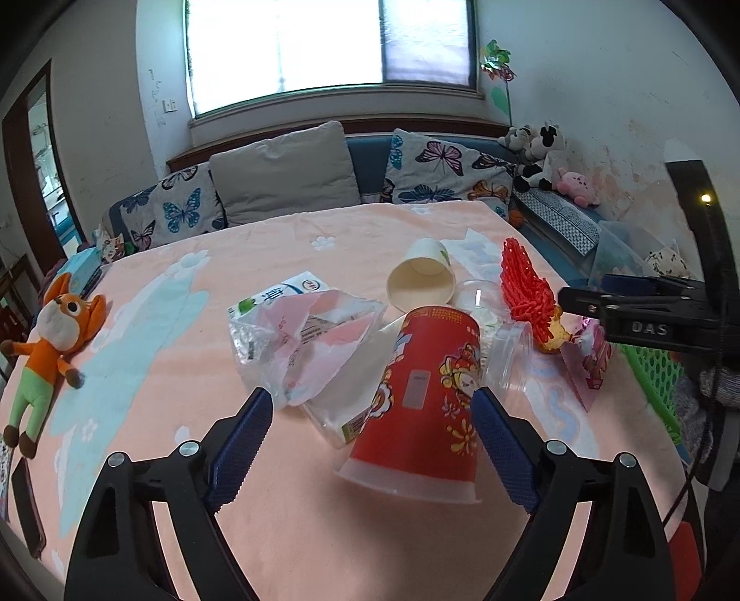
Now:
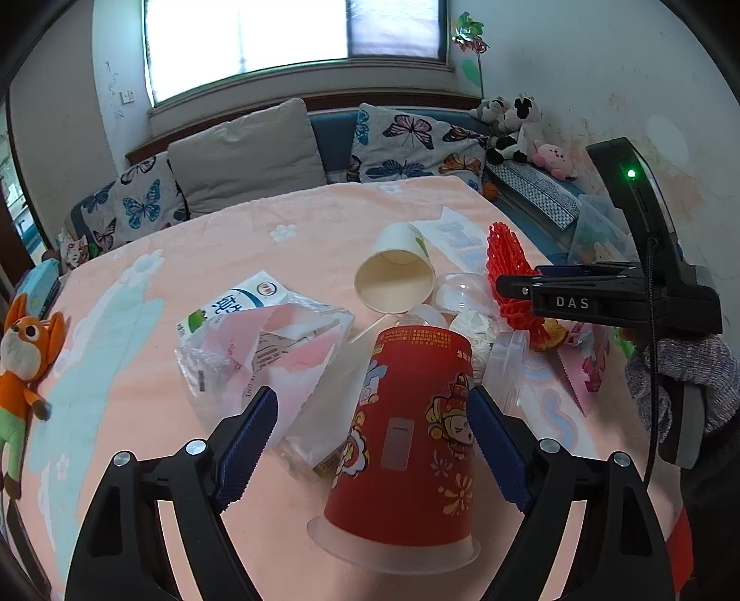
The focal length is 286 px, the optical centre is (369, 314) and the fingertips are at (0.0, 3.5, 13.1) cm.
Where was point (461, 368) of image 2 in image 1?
[469, 340]
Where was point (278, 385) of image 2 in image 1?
[319, 356]
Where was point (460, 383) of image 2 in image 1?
[468, 350]
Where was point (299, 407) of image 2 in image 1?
[335, 372]
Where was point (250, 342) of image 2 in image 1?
[300, 319]
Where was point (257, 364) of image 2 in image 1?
[301, 340]
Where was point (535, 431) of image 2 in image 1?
[541, 431]
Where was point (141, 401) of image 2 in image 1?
[182, 374]
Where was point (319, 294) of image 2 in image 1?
[357, 292]
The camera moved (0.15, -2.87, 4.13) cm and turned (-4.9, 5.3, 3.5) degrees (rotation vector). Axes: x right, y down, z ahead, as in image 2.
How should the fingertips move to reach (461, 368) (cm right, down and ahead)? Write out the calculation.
Same point in image 1: (469, 340)
Lens distortion: small
With the camera's turn undone = (469, 340) rotated by (4.9, -5.3, -3.5) degrees = (441, 310)
Shift in y = 310 - 368 = -58 px
Pixels from centre = 310 - 314 = -4 px
Depth = (focal length × move down - pixels from centre × move ahead) / shift = (286 × (-2.87) - (-4) × 4.13) / (-58) = (-820.82 - (-16.52)) / (-58) = -804.3 / (-58) = 13.9 cm
Right of the camera ≈ 4.7 cm
Down from the camera ≈ 2.8 cm
From the fingertips = (right, down, depth) - fingertips = (4.7, 2.8, 13.9) - (0.0, 3.5, 13.1) = (4.7, -0.7, 0.8) cm
If I closed now, would that point be between the fingertips? maybe
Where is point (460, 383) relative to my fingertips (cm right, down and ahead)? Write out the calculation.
Same point in image 1: (468, 350)
Lens distortion: small
With the camera's turn undone = (468, 350) rotated by (4.9, -5.3, -3.5) degrees = (440, 320)
Shift in y = 320 - 383 = -63 px
Pixels from centre = 320 - 314 = 6 px
Depth = (focal length × move down - pixels from centre × move ahead) / shift = (286 × (-2.87) - 6 × 4.13) / (-63) = (-820.82 - 24.78) / (-63) = -845.6 / (-63) = 13.4 cm
Right of the camera ≈ 4.5 cm
Down from the camera ≈ 3.4 cm
From the fingertips = (right, down, depth) - fingertips = (4.5, 3.4, 13.4) - (0.0, 3.5, 13.1) = (4.5, -0.1, 0.3) cm
If I closed now, would that point be between the fingertips? maybe
